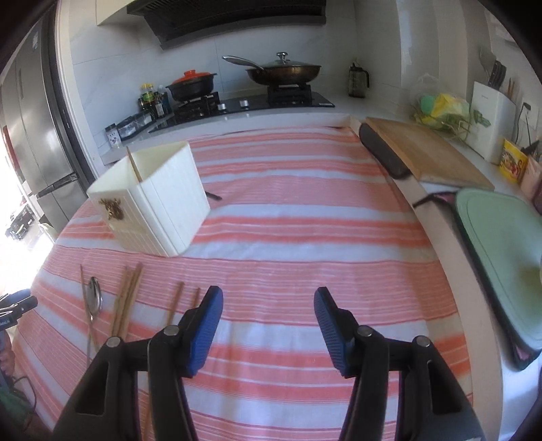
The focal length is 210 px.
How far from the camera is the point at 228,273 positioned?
253mm

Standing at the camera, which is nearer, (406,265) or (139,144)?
(406,265)

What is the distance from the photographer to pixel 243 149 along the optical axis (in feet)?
1.70

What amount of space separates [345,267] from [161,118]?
3.930 feet

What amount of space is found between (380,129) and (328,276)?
14.78 inches

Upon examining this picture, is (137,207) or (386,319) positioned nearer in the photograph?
(386,319)

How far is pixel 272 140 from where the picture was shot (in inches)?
21.43

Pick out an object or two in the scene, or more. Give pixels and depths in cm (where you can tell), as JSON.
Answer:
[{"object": "wooden cutting board", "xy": [427, 153], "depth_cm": 28.8}, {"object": "green board", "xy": [498, 251]}, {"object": "cream utensil box", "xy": [152, 200], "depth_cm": 21.7}, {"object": "pan", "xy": [285, 70], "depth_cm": 59.7}, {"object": "red-lidded pot", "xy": [192, 83], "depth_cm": 68.4}, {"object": "metal spoon", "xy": [92, 293], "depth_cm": 22.1}]

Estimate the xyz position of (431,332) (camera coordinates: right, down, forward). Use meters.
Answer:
(0.182, 0.108, 0.158)

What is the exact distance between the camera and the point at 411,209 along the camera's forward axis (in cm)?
29.7

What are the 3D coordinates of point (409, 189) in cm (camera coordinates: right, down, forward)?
(23.3, -7.4, 27.9)

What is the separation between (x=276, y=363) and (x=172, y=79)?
55.05 inches

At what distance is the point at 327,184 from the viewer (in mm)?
359

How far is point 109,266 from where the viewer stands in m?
0.28

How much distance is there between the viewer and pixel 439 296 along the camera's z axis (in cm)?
18.3

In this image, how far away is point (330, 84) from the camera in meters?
0.90

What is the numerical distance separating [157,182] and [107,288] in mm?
193
